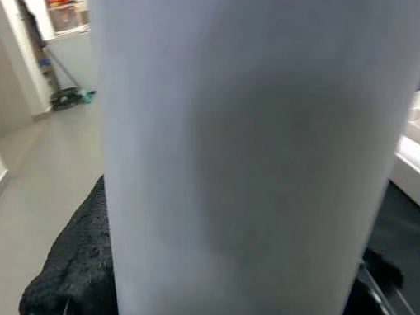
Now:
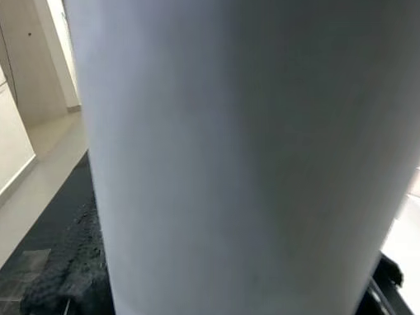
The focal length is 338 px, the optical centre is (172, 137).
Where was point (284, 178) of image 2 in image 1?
out of view
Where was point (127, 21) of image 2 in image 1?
out of view
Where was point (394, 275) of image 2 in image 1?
on the gripper
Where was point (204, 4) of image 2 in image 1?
out of view
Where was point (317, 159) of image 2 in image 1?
out of view
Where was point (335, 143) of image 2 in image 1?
out of view
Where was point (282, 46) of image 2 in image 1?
out of view
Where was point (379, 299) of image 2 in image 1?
on the gripper
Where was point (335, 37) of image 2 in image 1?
out of view
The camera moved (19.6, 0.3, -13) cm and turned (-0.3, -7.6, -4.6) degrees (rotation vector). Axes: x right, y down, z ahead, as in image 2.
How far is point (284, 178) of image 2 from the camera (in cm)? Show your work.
Match in image 1: out of view, so can't triangulate
Estimated depth ≈ 5.3 cm
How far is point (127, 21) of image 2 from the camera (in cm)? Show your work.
Match in image 1: out of view, so can't triangulate
Estimated depth ≈ 5.1 cm
